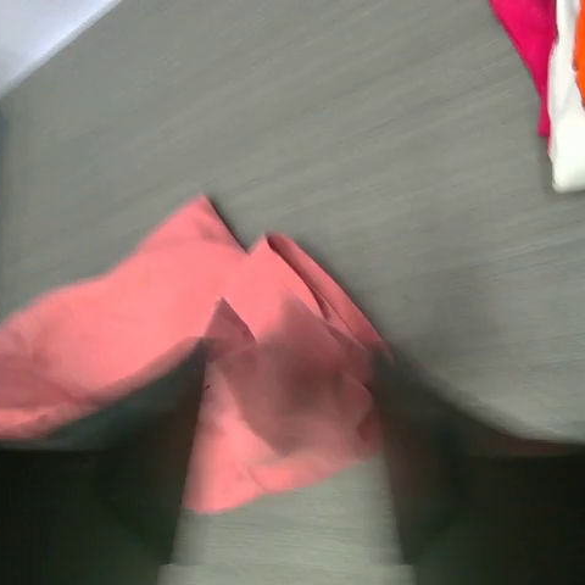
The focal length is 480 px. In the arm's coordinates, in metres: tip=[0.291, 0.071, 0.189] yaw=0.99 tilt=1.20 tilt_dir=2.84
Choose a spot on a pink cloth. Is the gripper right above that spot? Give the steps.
Pink cloth: at (528, 21)
Spot straight below the gripper: (451, 378)
Offset right in the picture ≈ 0.066 m
Offset up in the picture ≈ 0.211 m
Picture right, in the arm's axes = (cos(yaw), sin(yaw)) = (cos(0.99), sin(0.99)) = (0.549, 0.836)
Picture up, in the arm's axes = (-sin(yaw), cos(yaw)) = (-0.836, 0.549)
Move = offset right × picture right + offset up × picture up = 0.066 × (0.549, 0.836) + 0.211 × (-0.836, 0.549) = (-0.140, 0.171) m
New position = tip + move = (0.291, 0.071) + (-0.140, 0.171) = (0.151, 0.242) m
Length of the move = √((-0.140)² + 0.171²) = 0.221 m
Lined up (within 0.02 m)? 0.221 ≥ 0.02, so no
